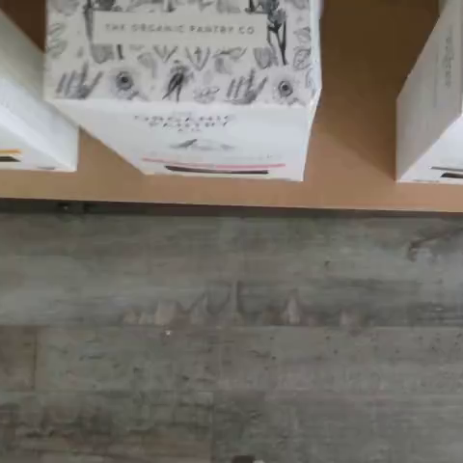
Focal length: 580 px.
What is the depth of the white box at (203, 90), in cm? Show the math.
True span: about 12.3 cm
Edges: (46, 90), (320, 90)
Span in pixels = 320 - 46 = 274 px
Depth = focal length * true span / span in pixels = 580 * 12.3 / 274 = 26.0 cm
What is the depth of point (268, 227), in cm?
51.4
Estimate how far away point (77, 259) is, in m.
0.505
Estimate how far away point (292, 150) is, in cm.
34.6
